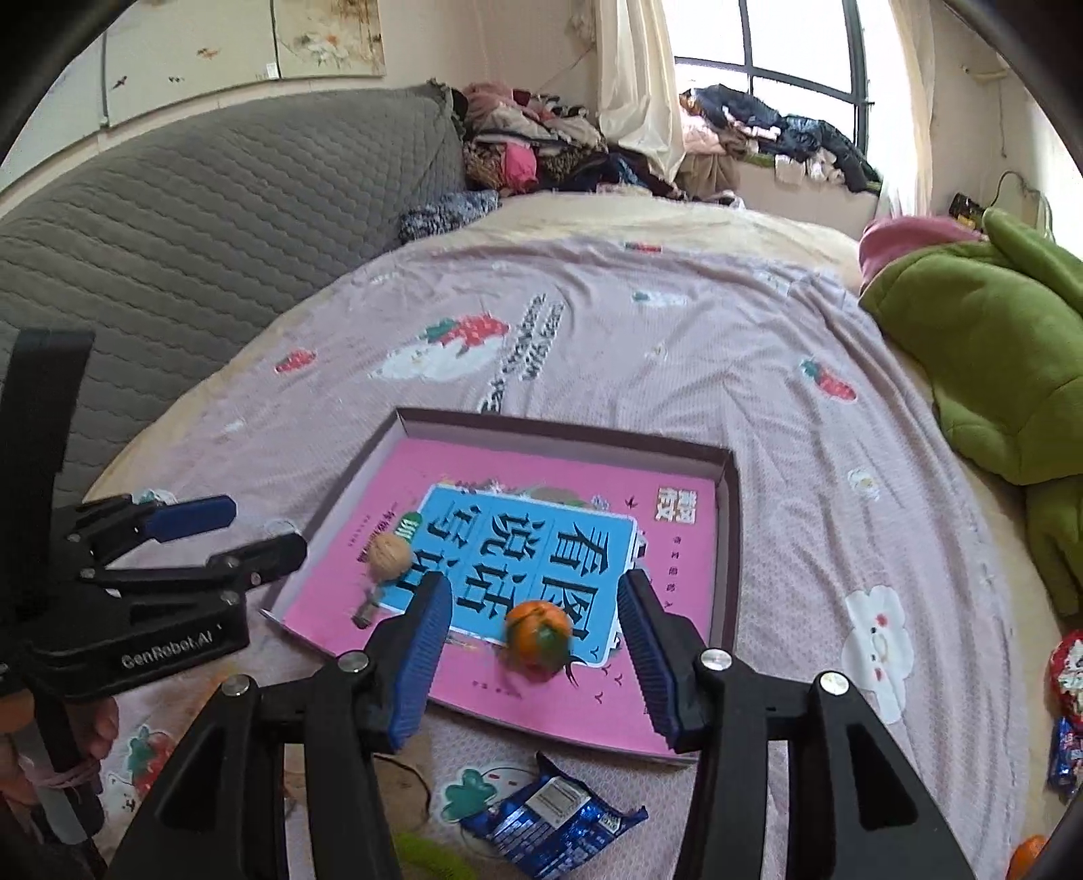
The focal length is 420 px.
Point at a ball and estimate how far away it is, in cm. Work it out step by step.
Pixel: (389, 551)
Edge pixels: (385, 532), (393, 580)
Apparent size = √((393 − 385)² + (580 − 532)²) = 49 px
Real size ≈ 3.3 cm
Depth = focal length × real size / apparent size = 420 × 3.3 / 49 = 28.3 cm
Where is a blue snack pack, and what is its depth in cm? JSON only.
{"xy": [554, 823], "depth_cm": 14.3}
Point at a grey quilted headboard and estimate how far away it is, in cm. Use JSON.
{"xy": [276, 224], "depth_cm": 67.1}
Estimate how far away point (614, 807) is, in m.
0.162
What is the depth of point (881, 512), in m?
0.258
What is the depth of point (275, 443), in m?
0.398
